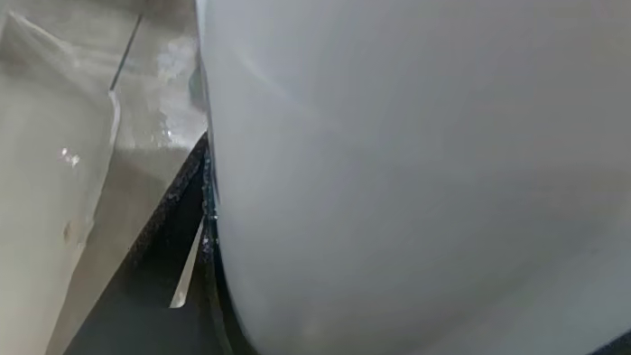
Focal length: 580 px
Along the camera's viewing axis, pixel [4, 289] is 45.1 cm out.
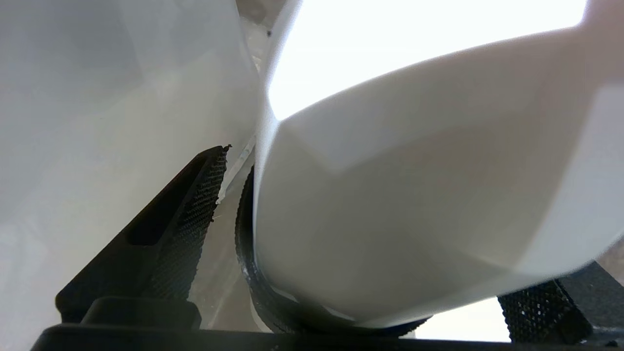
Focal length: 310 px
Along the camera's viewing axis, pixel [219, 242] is 27.5 cm out.
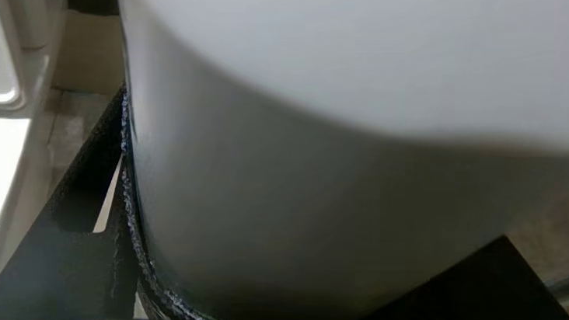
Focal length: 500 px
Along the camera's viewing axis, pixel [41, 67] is 54.9 cm out.
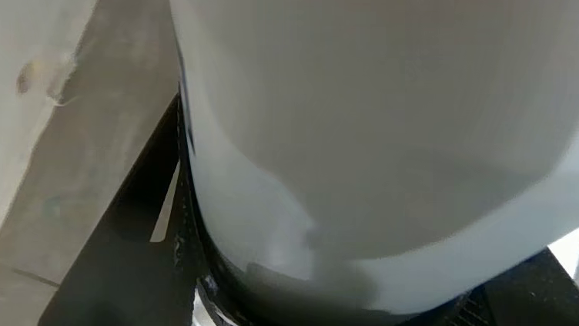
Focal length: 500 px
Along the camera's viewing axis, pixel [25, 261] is 27.6 cm out.
